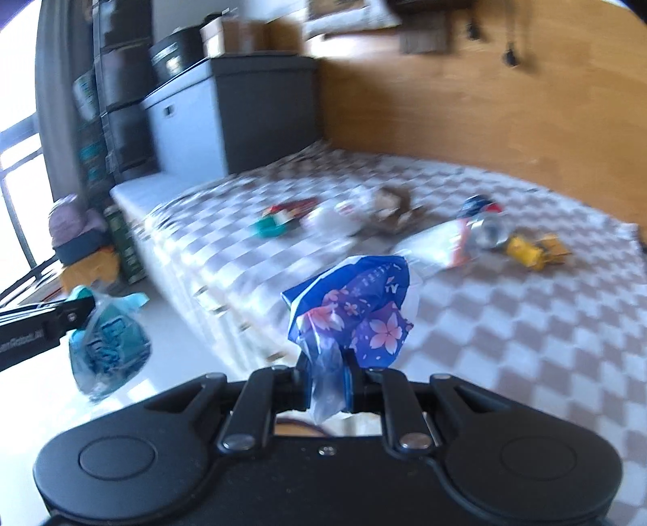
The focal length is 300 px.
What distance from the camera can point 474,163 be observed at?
25.22 inches

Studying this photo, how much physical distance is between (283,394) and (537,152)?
718 mm

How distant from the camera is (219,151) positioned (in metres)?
0.70

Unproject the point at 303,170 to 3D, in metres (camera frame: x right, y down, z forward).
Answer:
(-0.076, -0.309, 0.798)

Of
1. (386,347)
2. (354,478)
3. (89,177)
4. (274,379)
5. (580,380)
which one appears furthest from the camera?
(89,177)

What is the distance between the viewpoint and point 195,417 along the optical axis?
0.202 ft

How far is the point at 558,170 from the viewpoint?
0.49m

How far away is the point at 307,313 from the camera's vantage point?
130 millimetres

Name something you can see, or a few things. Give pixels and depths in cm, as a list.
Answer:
- blue flowered wrapper (356, 308): 14.2 cm

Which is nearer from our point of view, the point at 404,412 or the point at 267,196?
the point at 404,412

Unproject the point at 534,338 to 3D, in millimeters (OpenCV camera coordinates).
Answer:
(216, 60, 262)

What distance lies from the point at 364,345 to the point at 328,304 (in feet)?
0.08

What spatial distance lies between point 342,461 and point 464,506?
0.083 feet

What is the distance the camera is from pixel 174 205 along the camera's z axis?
0.62m

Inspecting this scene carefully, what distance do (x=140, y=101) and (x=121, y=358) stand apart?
54.33 inches

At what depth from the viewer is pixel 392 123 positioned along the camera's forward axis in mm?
734

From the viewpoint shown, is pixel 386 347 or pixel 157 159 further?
pixel 157 159

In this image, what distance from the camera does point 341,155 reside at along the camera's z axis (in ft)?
2.89
